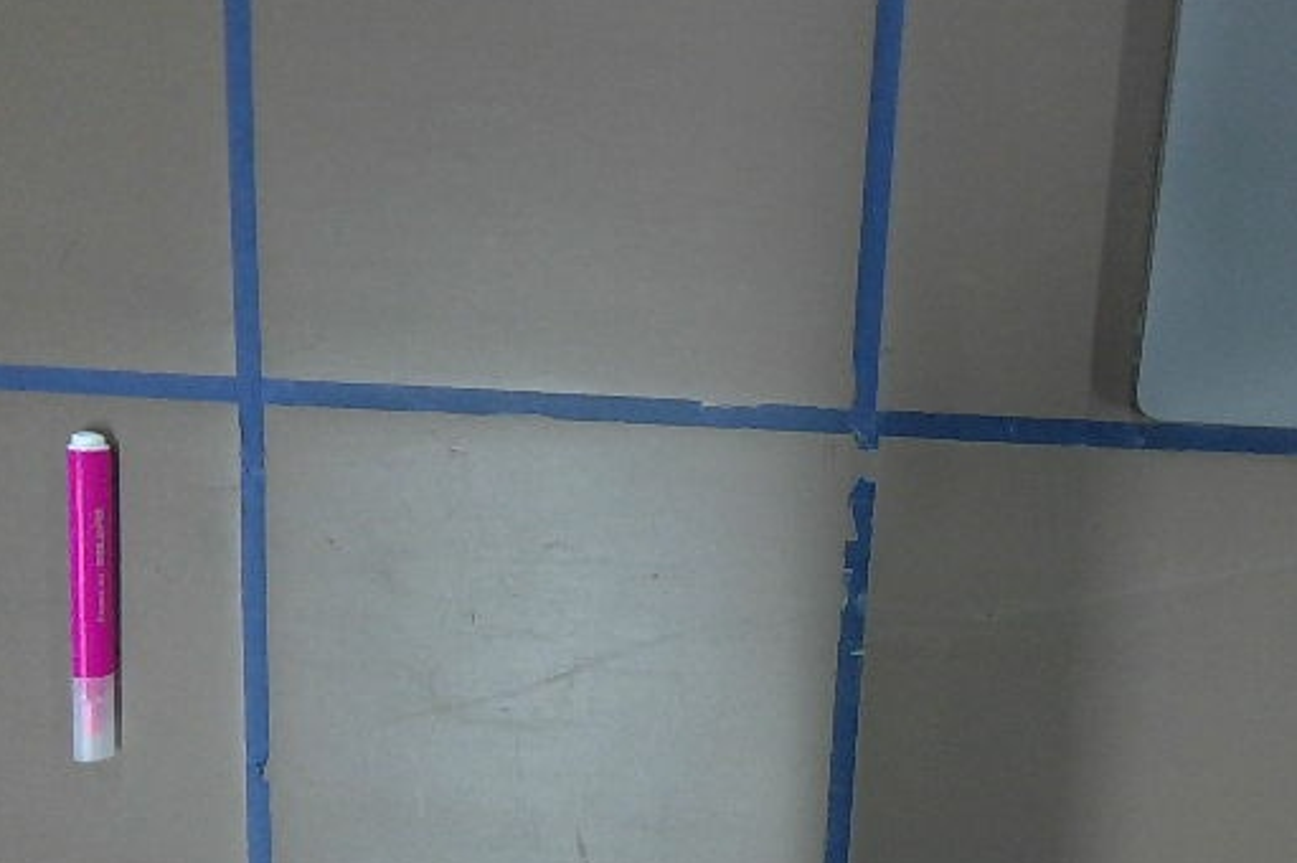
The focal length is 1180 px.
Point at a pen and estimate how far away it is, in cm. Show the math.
Position in the image: (92, 597)
Opposite edges: (91, 430), (99, 759)
Span in the image = √((99 - 91)² + (759 - 430)²) = 329 px
True span ≈ 13.8 cm
Depth = focal length · true span / span in the image = 1180 · 13.8 / 329 = 49.5 cm
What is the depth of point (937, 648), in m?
0.469
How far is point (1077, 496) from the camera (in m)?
0.455
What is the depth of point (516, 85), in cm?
43.7
